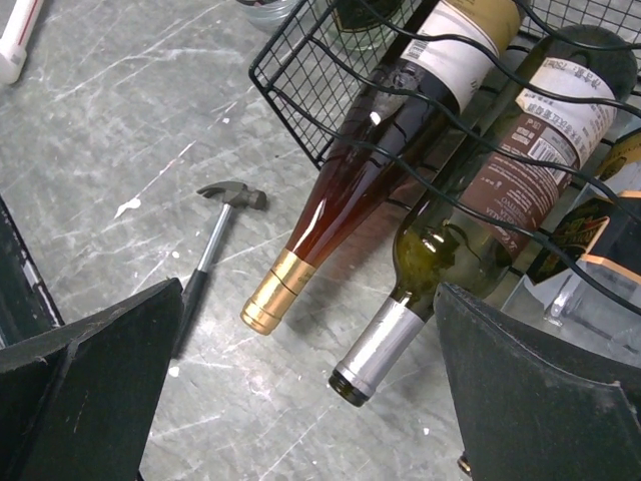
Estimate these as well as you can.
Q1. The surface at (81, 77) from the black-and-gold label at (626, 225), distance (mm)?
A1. About 568 mm apart.

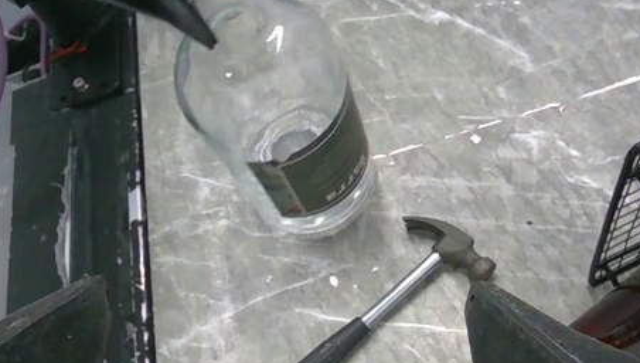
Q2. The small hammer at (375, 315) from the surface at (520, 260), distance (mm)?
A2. About 99 mm apart.

